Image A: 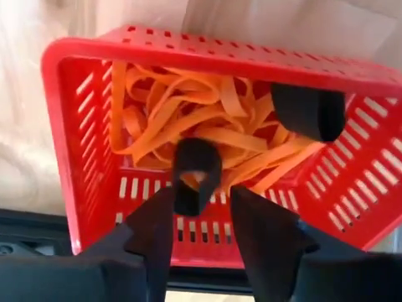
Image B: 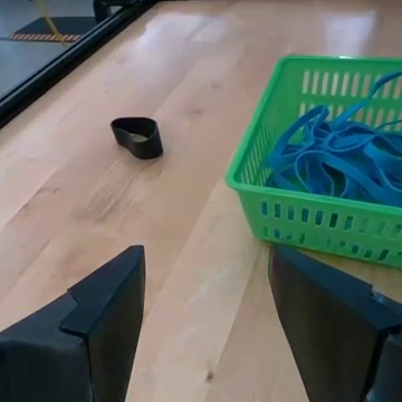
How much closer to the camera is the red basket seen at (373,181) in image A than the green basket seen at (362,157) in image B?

8.3 cm

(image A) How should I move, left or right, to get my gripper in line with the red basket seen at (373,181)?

right

